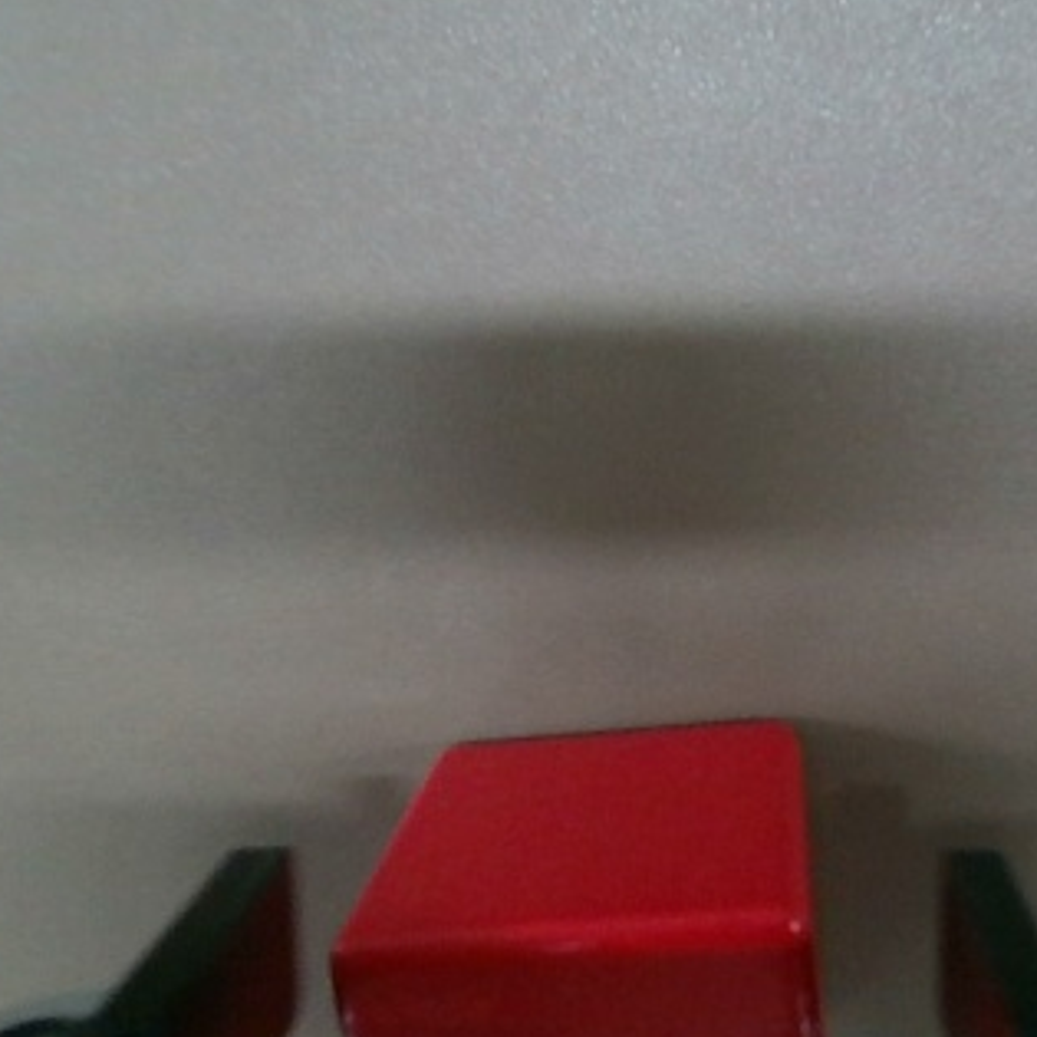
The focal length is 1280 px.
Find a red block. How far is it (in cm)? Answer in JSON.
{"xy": [574, 972], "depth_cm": 13.0}
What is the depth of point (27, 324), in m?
0.17
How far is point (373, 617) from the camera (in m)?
0.17
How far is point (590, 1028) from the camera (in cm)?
13.0
